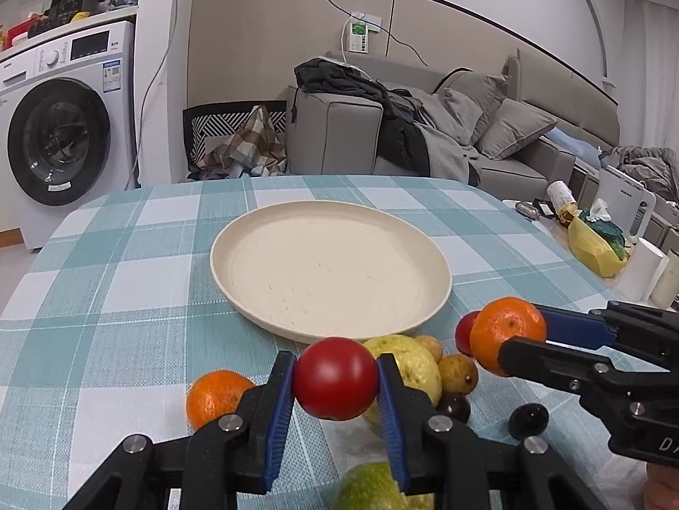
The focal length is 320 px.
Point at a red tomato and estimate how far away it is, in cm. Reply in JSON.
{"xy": [335, 386], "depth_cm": 10.2}
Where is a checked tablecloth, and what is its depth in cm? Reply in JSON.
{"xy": [98, 285], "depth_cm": 23.0}
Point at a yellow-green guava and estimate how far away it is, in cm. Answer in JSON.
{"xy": [410, 364], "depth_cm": 14.9}
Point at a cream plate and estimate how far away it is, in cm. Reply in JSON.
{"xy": [250, 285], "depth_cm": 25.2}
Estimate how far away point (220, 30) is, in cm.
114.3
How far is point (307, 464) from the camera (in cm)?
14.6
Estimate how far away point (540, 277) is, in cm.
32.4
